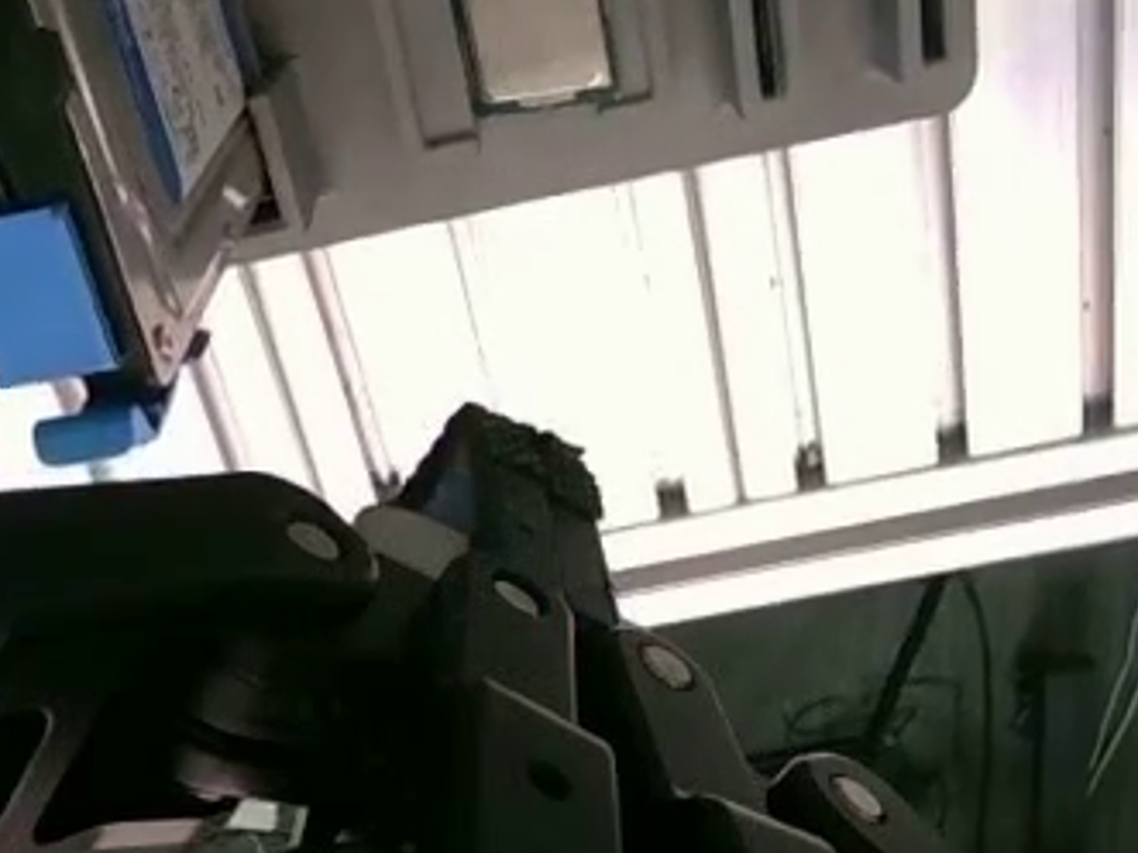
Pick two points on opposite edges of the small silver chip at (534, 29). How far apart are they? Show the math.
Physical size ~ 3.2 cm
Opposite edges: (467, 40), (603, 18)
Size in pixels = sqrt((603 - 467)**2 + (40 - 18)**2) = 138 px
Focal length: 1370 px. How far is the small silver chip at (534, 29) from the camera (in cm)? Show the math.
Distance from the camera = focal length * physical size / size in pixels = 1370 * 3.2 / 138 = 31.8 cm
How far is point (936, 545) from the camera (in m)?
0.40
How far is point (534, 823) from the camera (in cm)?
8.8
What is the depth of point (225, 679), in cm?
10.6
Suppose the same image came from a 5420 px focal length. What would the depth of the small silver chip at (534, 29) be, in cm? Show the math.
Distance from the camera = focal length * physical size / size in pixels = 5420 * 3.2 / 138 = 125.7 cm
